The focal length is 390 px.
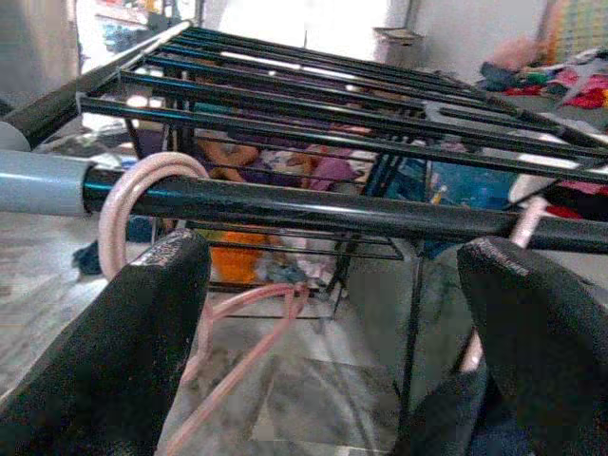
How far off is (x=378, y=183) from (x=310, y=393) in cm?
60.7

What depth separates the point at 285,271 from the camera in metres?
1.412

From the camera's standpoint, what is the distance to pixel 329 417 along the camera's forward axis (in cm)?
99.5

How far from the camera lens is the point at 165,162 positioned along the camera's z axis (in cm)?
18.2

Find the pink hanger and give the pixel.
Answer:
[113,226]

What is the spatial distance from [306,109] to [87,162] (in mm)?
257

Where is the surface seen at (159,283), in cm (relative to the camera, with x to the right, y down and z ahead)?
(-2.7, 1.1, 7.0)

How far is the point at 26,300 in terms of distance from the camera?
1161mm

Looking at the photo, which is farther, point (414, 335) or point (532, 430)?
point (414, 335)

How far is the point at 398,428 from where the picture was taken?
91.3 cm

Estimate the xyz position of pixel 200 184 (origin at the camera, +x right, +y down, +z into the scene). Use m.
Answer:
(-0.052, -0.020, 0.189)

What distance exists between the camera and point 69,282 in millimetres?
1274

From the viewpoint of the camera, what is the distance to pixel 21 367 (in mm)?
956

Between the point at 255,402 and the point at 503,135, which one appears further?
the point at 255,402

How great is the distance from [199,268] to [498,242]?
7.2 cm

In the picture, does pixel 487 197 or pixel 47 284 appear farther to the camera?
pixel 47 284

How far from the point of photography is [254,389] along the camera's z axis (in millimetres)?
1035

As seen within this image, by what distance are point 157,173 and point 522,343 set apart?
16.0cm
